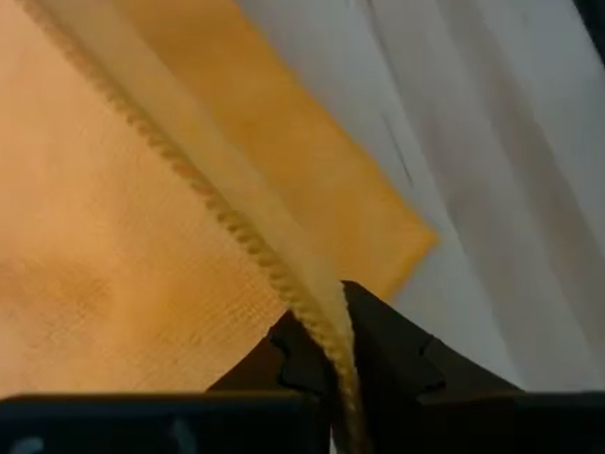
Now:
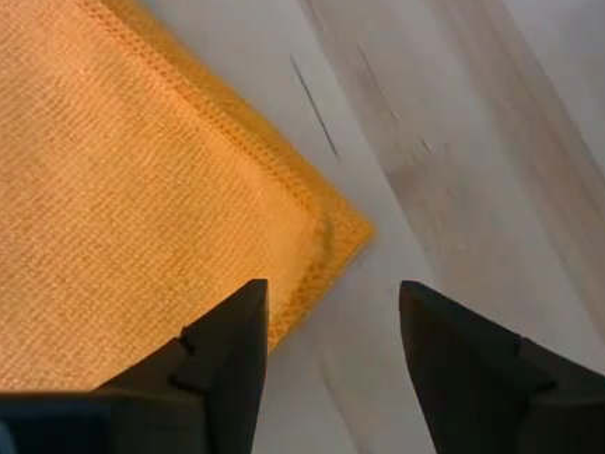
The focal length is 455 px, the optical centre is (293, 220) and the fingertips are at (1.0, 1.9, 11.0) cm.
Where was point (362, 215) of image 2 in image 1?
[427, 226]
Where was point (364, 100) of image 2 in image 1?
[430, 145]
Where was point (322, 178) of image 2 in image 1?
[403, 200]
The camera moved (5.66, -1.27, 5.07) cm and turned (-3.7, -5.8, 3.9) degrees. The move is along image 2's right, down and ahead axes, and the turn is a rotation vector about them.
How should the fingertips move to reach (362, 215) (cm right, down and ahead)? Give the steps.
Match in image 1: (427, 226)
Lens distortion: small
Corrected for the turn = (427, 226) rotated by (3.7, 5.8, -3.9) degrees = (478, 185)
Shift in x = 478 − 362 = 116 px
Pixels from centre = 478 − 293 = 185 px
Depth = (focal length × move right − pixels from centre × move ahead) ÷ shift = (455 × 5.66 − 185 × 5.07) ÷ 116 = (2575.3 − 937.95) ÷ 116 = 1637.35 ÷ 116 = 14.1 cm
Right of the camera = (x − centre x) × depth ÷ focal length = (362 − 293) × 14.1 ÷ 455 = 2.1 cm
Down from the camera = (y − centre y) × depth ÷ focal length = (215 − 220) × 14.1 ÷ 455 = -0.2 cm
Offset = (right, down, depth) − fingertips = (2.1, -0.2, 14.1) − (1.0, 1.9, 11.0) = (1.1, -2.1, 3.1) cm
If I closed now, would that point be between the fingertips? no
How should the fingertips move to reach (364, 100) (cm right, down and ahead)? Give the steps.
Match in image 1: (430, 145)
Lens distortion: small
Corrected for the turn = (430, 145) rotated by (3.7, 5.8, -3.9) degrees = (477, 100)
Shift in x = 477 − 364 = 113 px
Pixels from centre = 477 − 293 = 184 px
Depth = (focal length × move right − pixels from centre × move ahead) ÷ shift = (455 × 5.66 − 184 × 5.07) ÷ 113 = (2575.3 − 932.88) ÷ 113 = 1642.42 ÷ 113 = 14.5 cm
Right of the camera = (x − centre x) × depth ÷ focal length = (364 − 293) × 14.5 ÷ 455 = 2.3 cm
Down from the camera = (y − centre y) × depth ÷ focal length = (100 − 220) × 14.5 ÷ 455 = -3.8 cm
Offset = (right, down, depth) − fingertips = (2.3, -3.8, 14.5) − (1.0, 1.9, 11.0) = (1.3, -5.7, 3.5) cm
If I closed now, would that point be between the fingertips? no
